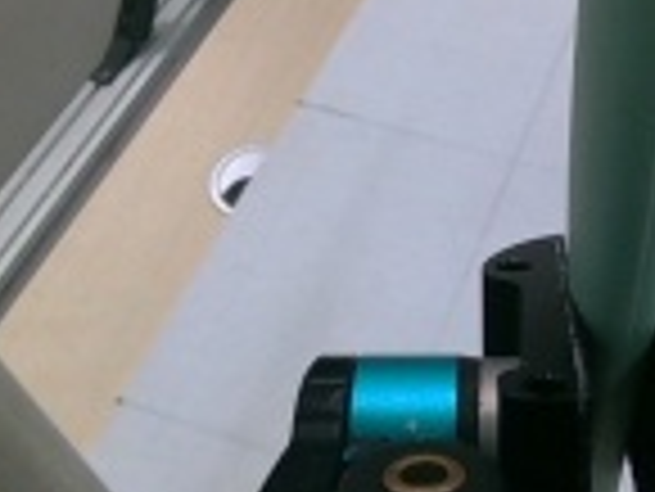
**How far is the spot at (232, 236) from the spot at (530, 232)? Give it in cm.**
15.6

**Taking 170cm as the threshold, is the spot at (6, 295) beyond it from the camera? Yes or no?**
No.

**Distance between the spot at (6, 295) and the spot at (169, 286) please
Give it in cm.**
82.3

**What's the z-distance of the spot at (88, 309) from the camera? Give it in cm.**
53.1

